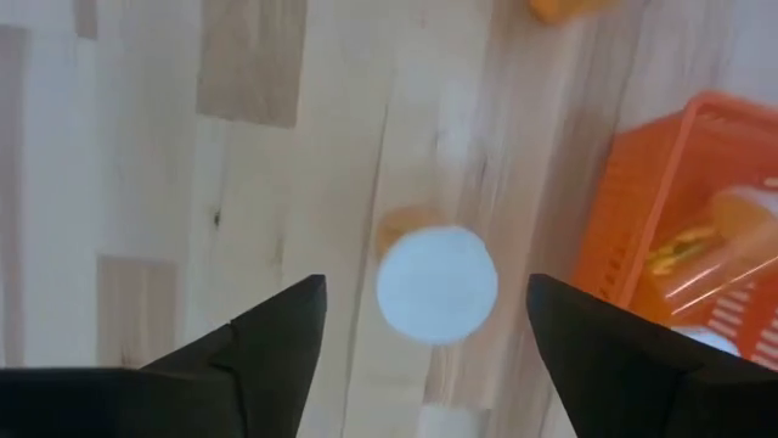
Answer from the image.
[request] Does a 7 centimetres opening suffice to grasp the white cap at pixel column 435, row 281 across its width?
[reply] Yes
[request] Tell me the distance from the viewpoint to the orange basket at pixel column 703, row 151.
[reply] I'd estimate 20.1 centimetres.
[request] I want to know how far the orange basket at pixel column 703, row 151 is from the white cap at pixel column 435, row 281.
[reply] Straight line: 16.5 centimetres.
